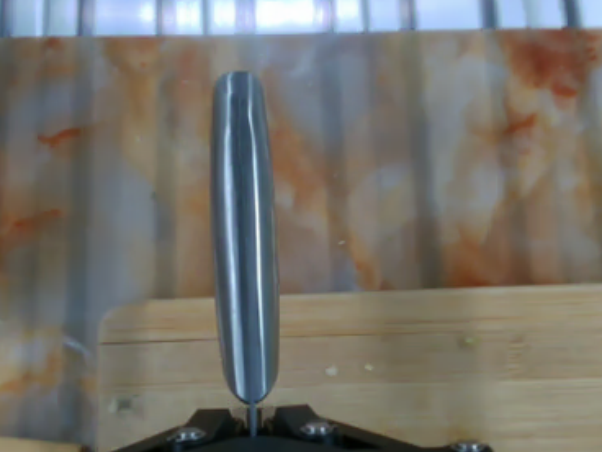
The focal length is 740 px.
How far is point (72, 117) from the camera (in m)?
0.358
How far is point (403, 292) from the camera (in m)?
0.316
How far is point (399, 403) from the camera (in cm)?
30.4
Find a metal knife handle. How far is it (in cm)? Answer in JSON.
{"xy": [241, 158], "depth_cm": 16.3}
